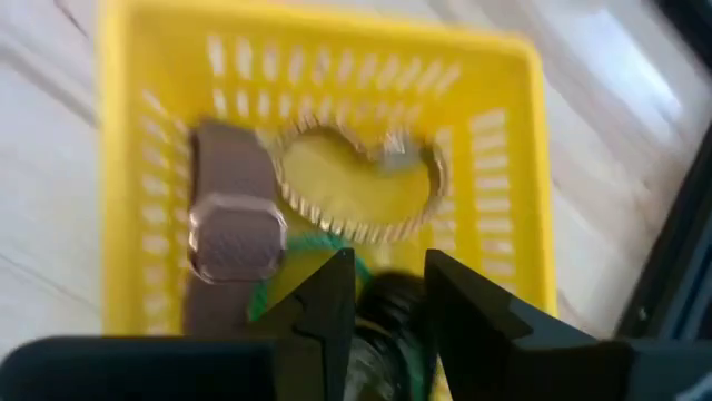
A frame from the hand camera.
1. If you counted objects on each side of the photo's vertical midline, which side's count, right or left, would leave out the silvery clip at [231, 240]?
Right
2. Would swinging the camera right bring the yellow basket at [488, 134] closer to the middle of the image?
Yes
